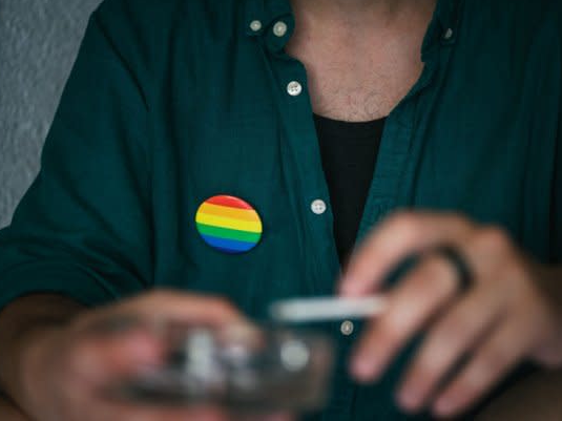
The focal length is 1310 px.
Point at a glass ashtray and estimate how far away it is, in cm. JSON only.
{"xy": [238, 370], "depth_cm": 70.1}
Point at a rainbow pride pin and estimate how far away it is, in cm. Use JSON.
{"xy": [228, 224], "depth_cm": 117.9}
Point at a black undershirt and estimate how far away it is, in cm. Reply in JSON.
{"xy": [348, 172], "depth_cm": 117.2}
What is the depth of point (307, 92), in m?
1.173
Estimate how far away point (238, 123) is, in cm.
119.1
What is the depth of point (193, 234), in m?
1.181
